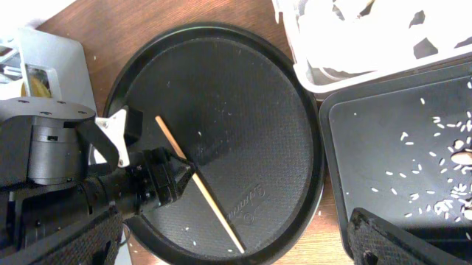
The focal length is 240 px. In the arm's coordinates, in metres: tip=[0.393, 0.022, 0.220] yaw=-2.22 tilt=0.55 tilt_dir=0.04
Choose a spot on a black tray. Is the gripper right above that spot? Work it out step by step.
Black tray: pixel (369, 112)
Where the gripper would land: (299, 158)
Gap right in the picture ≈ 0.077 m
Gap up in the picture ≈ 0.055 m
Picture right, in the arm's axes = (cos(yaw), sin(yaw)) = (cos(-2.22), sin(-2.22)) = (-0.605, -0.797)
Picture up, in the arm's axes = (-sin(yaw), cos(yaw)) = (0.797, -0.605)
Move = gap right × picture right + gap up × picture up = 0.077 × (-0.605, -0.797) + 0.055 × (0.797, -0.605) = (-0.003, -0.095) m
New position = tip + move = (0.393, 0.022) + (-0.003, -0.095) = (0.390, -0.073) m
Distance to move = √((-0.003)² + (-0.095)²) = 0.095 m
Lined up (within 0.02 m)? 0.095 ≥ 0.02, so no
